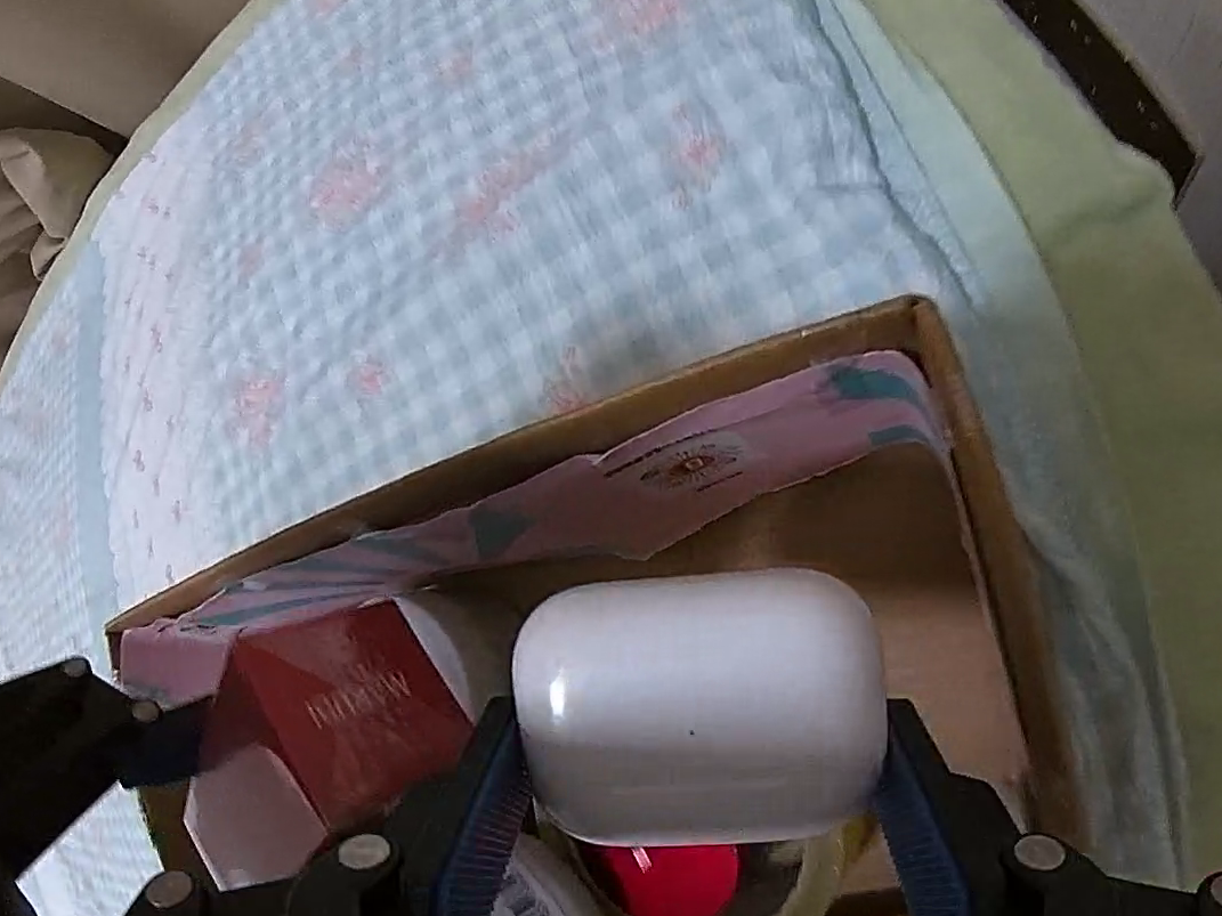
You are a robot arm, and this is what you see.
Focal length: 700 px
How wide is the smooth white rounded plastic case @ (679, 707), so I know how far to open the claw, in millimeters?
I'd estimate 54 millimeters.
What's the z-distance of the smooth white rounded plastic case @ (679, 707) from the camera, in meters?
Approximately 0.095 meters.
